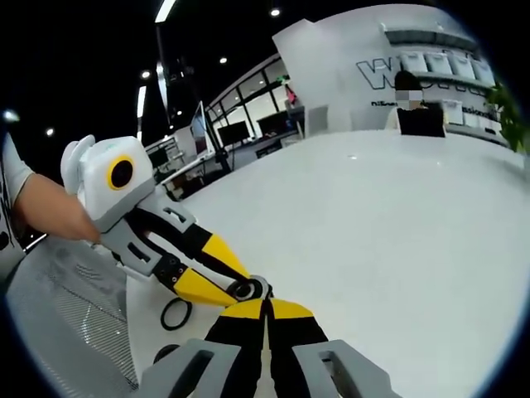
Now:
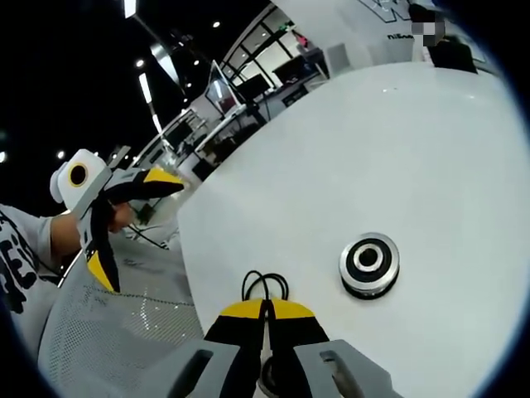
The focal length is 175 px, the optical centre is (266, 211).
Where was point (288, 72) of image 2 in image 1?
[270, 125]
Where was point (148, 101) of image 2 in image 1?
[139, 116]
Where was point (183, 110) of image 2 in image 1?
[166, 136]
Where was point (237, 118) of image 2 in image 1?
[204, 162]
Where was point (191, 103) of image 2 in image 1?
[176, 131]
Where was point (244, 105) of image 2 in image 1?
[214, 152]
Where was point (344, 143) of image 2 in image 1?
[277, 203]
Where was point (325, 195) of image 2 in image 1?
[244, 243]
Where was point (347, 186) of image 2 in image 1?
[263, 239]
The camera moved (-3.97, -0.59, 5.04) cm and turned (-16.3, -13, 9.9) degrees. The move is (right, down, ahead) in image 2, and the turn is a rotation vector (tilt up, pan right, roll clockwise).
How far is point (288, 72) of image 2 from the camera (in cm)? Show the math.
Same point in image 1: (270, 125)
Lens distortion: too large to triangulate
Depth by eye ≈ 215.2 cm
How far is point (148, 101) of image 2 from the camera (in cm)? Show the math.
Same point in image 1: (139, 116)
Lens distortion: too large to triangulate
Depth by eye ≈ 217.6 cm
